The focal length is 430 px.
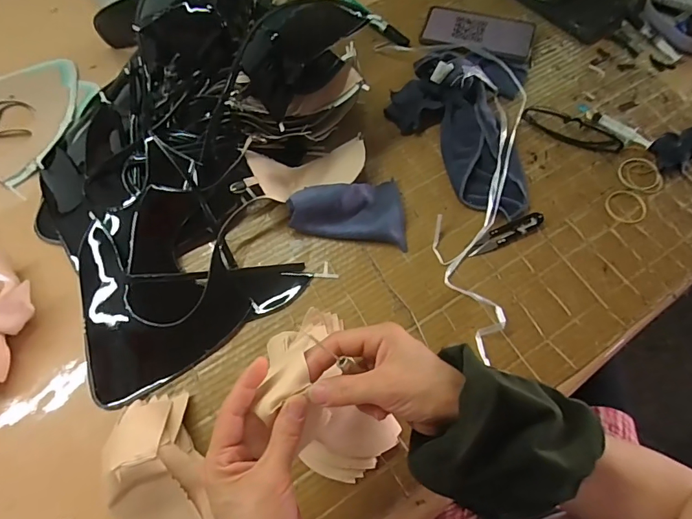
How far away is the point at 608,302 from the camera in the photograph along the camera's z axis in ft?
1.629

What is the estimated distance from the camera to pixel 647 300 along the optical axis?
0.494m

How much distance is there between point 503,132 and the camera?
1.894ft

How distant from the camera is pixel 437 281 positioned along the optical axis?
50.8 centimetres

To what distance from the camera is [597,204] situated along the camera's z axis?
54.9 centimetres

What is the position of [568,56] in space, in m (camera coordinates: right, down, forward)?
(0.331, -0.302, 0.638)

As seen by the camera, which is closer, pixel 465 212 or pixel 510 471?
pixel 510 471

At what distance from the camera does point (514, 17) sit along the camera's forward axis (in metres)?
0.676

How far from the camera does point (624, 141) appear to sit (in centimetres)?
58.2

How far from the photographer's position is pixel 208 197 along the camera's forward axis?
1.682 ft

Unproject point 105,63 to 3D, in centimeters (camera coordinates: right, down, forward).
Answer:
(-37.0, -30.2, 66.1)

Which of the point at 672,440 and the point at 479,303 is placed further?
the point at 672,440

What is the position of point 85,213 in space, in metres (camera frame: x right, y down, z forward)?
(-0.313, -0.055, 0.516)

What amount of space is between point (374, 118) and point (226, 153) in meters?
0.211

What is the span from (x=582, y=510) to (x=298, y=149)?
1.590ft

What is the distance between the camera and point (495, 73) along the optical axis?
62.9 centimetres

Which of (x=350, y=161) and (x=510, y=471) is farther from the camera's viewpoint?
(x=350, y=161)

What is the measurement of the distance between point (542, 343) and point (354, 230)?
249mm

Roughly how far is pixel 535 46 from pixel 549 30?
42 millimetres

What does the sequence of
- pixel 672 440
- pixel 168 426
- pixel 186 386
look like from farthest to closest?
pixel 672 440
pixel 186 386
pixel 168 426

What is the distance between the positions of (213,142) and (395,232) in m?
0.243

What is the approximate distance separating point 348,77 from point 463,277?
269 mm

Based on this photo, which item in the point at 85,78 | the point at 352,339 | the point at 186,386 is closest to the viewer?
the point at 352,339
